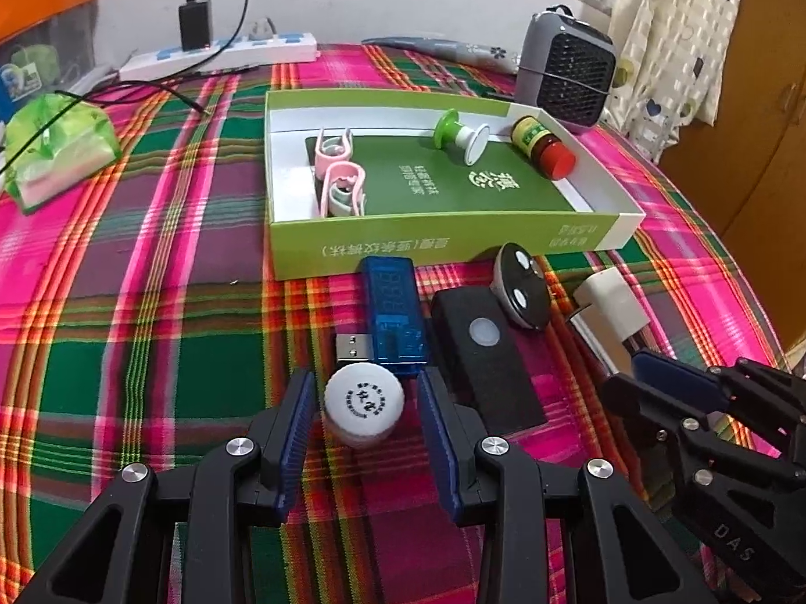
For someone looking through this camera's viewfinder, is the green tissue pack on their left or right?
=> left
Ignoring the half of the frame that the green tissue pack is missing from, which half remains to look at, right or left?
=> left
